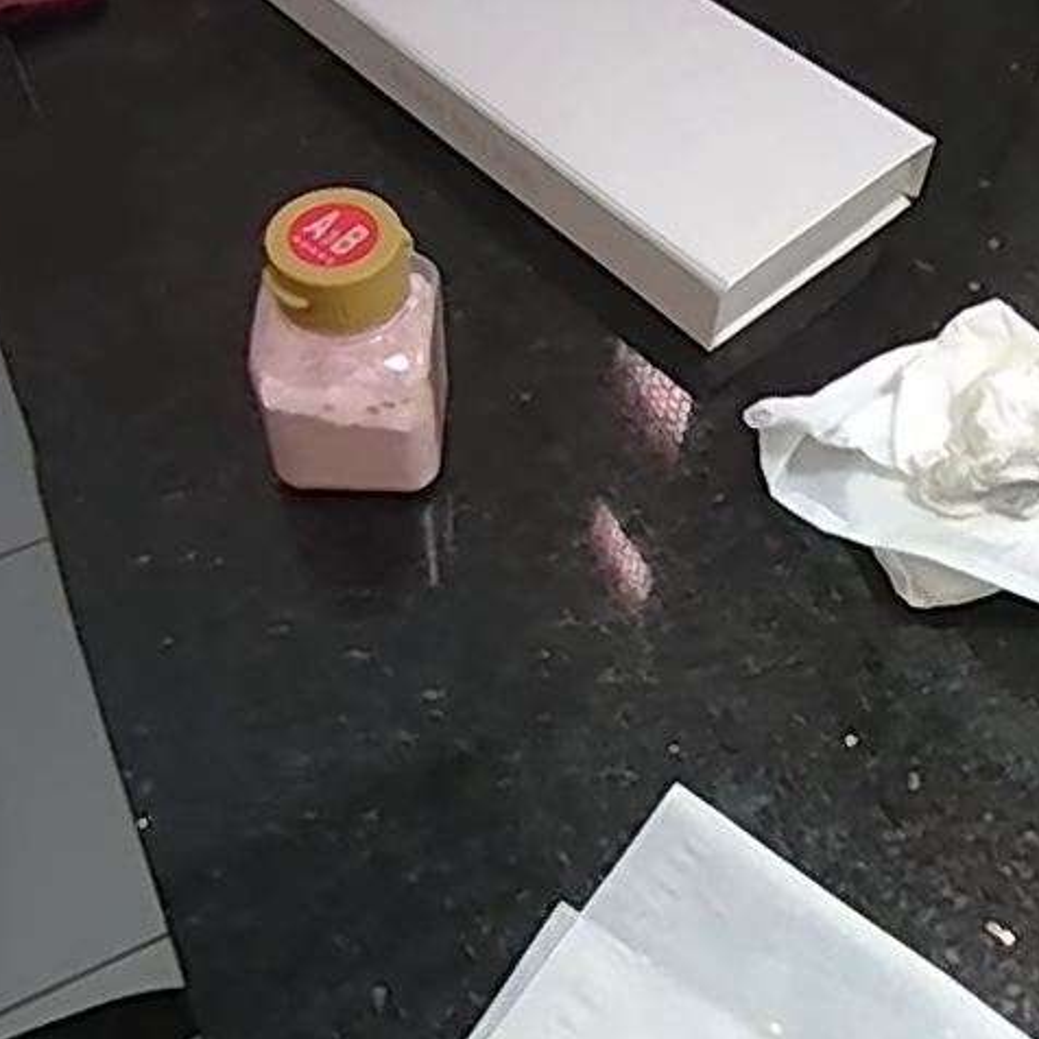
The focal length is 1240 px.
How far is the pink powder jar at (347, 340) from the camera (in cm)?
28.9
